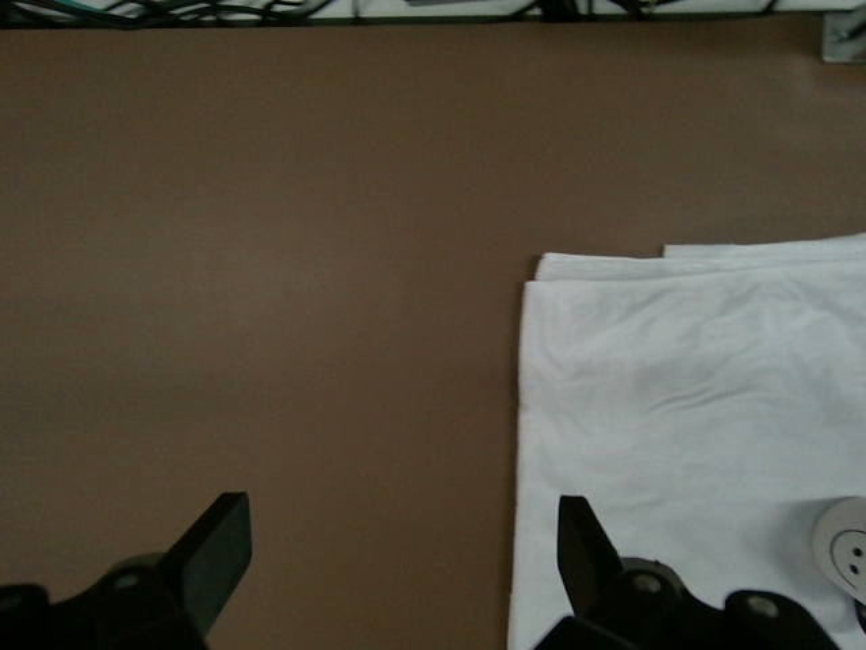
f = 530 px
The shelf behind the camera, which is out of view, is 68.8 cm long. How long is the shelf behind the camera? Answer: The shelf behind the camera is 68.8 cm long.
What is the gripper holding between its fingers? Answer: Nothing, it's empty
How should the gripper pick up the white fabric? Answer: Pinch it gently by an edge or corner and lift slowly so the folds stay together.
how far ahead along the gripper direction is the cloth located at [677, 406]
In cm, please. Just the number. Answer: 32.5
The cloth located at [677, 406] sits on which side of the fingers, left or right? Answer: right
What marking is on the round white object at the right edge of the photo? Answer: It has a simple face drawn in dark lines, with dots and a curved line.
